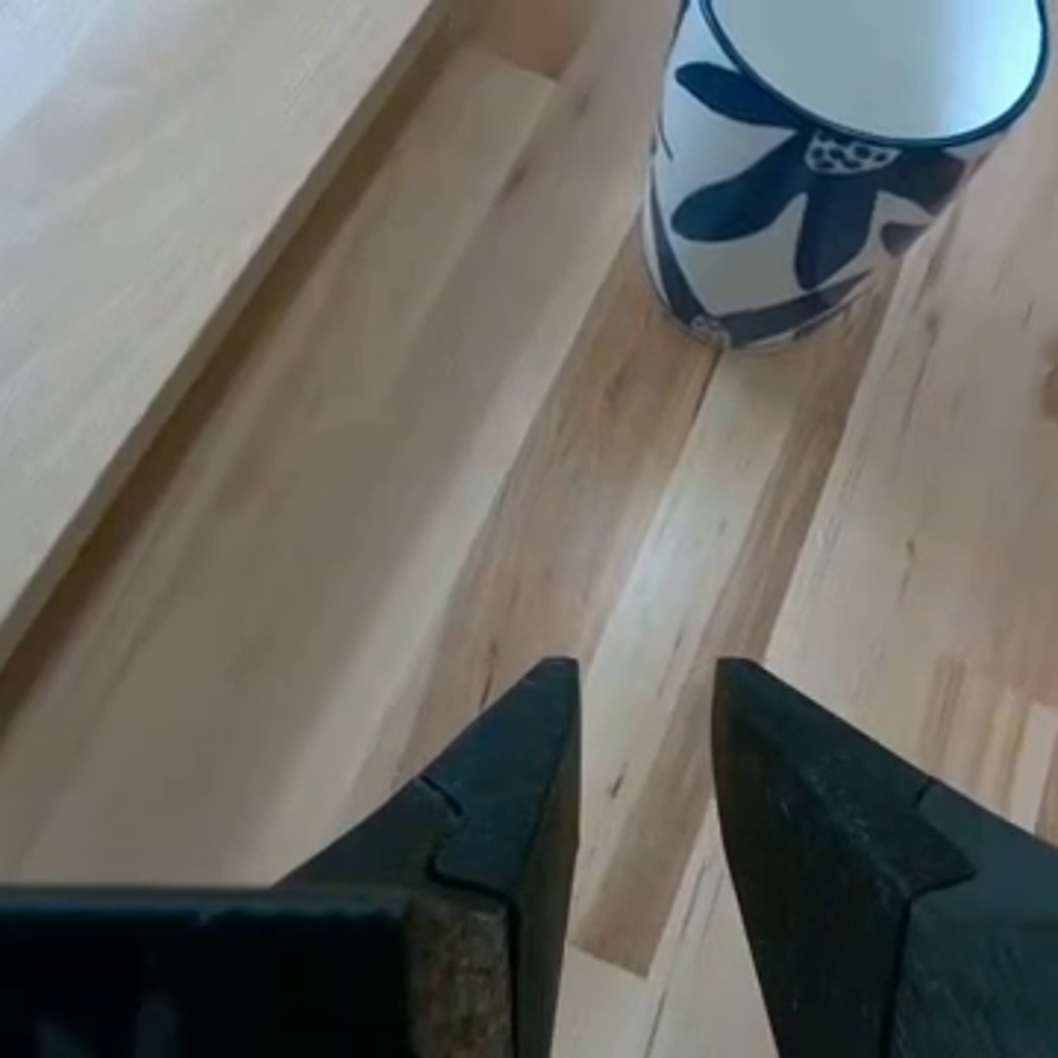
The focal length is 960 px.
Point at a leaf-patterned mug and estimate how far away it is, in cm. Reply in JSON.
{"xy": [841, 101], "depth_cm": 20.1}
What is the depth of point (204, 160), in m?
0.25
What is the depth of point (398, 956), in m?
0.04
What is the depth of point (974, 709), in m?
0.27
